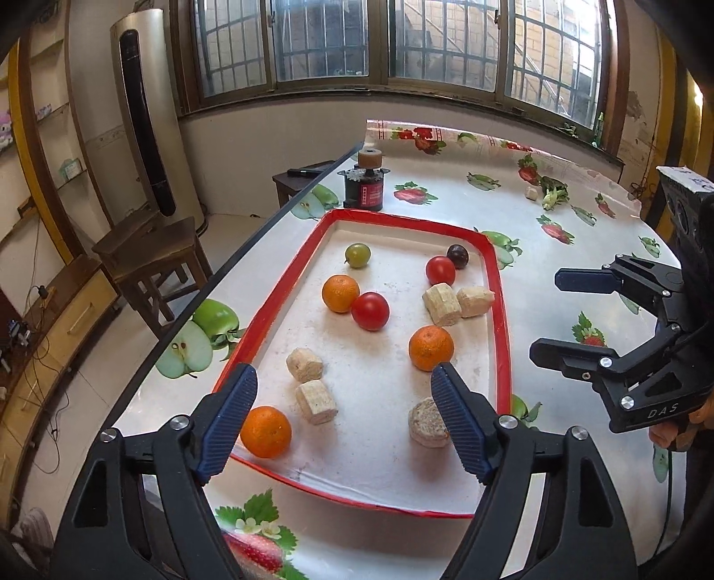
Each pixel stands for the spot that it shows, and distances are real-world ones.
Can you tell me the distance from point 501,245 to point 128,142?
80.01 inches

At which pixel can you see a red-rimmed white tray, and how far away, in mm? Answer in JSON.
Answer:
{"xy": [499, 312], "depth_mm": 225}

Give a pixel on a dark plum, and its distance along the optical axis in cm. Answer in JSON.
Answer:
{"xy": [458, 255], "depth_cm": 28.5}

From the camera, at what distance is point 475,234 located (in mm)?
302

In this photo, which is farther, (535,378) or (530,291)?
(530,291)

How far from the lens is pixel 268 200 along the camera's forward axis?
176.2 centimetres

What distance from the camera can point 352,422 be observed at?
184mm

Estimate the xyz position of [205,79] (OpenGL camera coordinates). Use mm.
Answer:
(-992, 1539, -1349)

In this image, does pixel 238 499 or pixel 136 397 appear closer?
pixel 238 499

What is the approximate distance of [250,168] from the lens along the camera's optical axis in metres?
1.62

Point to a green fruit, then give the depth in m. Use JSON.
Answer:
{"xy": [357, 255], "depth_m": 0.288}

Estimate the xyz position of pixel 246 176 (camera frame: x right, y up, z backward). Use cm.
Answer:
(-65.7, 78.6, -167.0)

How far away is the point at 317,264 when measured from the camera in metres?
0.31

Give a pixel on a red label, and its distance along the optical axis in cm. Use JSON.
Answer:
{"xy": [365, 190], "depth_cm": 36.5}

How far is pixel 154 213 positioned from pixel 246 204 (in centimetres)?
79.3

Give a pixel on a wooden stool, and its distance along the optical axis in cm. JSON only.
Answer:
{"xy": [147, 250], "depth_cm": 89.0}

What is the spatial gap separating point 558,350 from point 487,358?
0.11 m

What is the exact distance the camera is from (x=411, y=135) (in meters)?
0.50

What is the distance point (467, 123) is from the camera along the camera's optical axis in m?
1.04

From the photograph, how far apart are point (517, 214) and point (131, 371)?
5.118 feet

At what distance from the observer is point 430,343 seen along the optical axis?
19.6 centimetres

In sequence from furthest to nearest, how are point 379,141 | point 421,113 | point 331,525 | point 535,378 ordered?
point 421,113 → point 379,141 → point 535,378 → point 331,525
